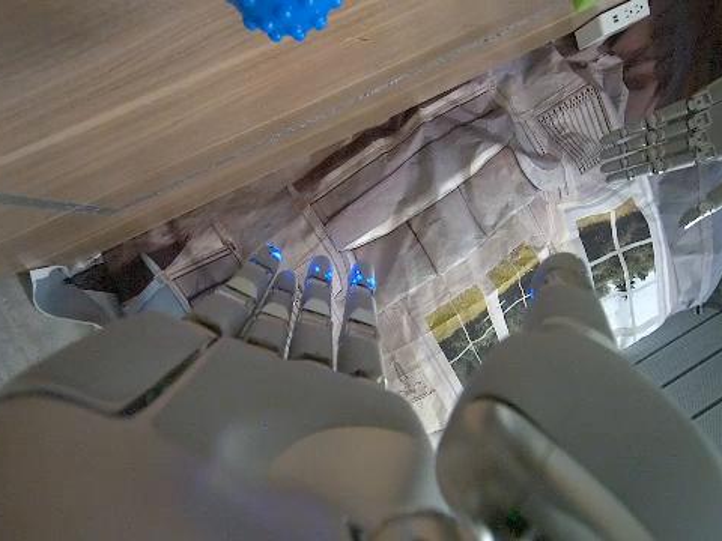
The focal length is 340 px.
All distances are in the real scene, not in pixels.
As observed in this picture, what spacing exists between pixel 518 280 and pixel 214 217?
0.746 meters

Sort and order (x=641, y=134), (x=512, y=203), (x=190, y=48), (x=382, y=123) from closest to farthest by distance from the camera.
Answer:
(x=190, y=48) < (x=641, y=134) < (x=382, y=123) < (x=512, y=203)

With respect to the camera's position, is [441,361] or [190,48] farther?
[441,361]

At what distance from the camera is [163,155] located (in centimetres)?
38.5

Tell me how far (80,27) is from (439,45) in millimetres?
446

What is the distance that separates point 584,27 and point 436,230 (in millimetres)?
579

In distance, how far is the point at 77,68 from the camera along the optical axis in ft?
0.657

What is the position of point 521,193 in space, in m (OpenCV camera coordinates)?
(0.416, -0.186, 0.906)

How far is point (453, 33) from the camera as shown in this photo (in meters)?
0.471

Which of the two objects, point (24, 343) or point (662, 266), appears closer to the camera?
point (24, 343)

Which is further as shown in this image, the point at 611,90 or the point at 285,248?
the point at 611,90

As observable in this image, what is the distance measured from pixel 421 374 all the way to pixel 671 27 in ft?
3.463

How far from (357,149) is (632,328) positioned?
0.935 metres

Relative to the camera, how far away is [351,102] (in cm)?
54.6

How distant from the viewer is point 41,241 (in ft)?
1.501

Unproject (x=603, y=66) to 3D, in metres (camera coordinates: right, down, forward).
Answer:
(0.621, -0.483, 0.912)

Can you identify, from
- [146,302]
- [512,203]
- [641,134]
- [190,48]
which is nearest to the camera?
[190,48]

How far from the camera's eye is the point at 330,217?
0.758 meters

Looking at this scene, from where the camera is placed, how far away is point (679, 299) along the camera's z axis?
1.049 m

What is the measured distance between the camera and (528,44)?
77.2 cm

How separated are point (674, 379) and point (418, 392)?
5.649ft

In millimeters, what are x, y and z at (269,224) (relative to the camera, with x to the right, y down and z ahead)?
(-204, -94, 744)

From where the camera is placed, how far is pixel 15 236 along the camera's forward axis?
1.302 ft
